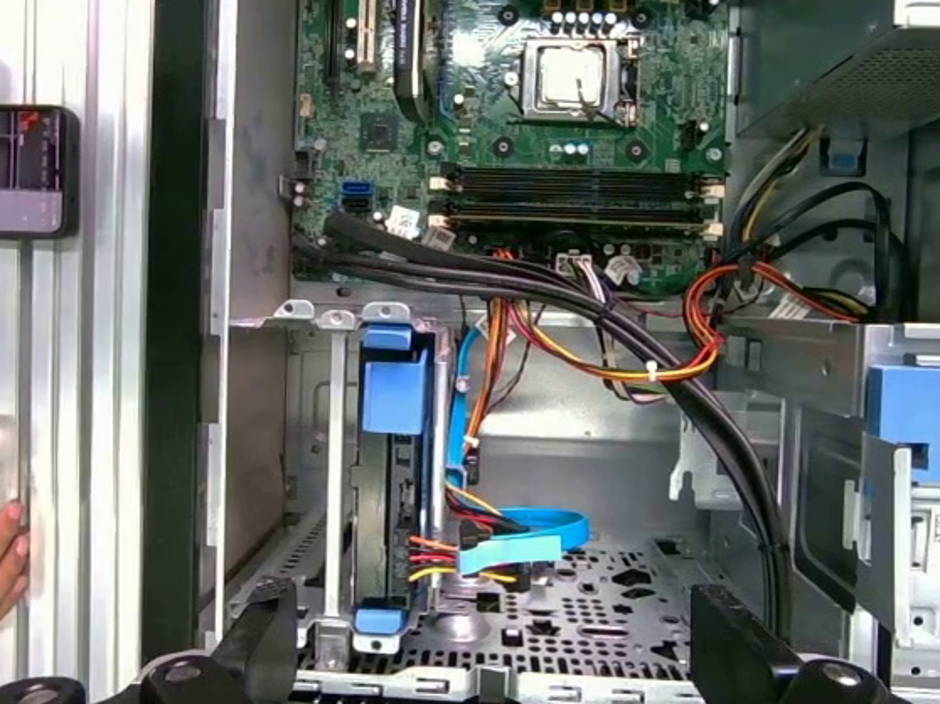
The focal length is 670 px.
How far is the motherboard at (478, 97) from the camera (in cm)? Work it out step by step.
Actual span ≈ 24.3 cm
Endpoints: (297, 94), (725, 103)
Span in pixels = √((725 - 297)² + (103 - 94)²) = 428 px
Distance from the camera = focal length · actual span / span in pixels = 670 · 24.3 / 428 = 38.0 cm
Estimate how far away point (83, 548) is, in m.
0.415
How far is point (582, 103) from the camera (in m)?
0.370
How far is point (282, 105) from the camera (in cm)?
36.6
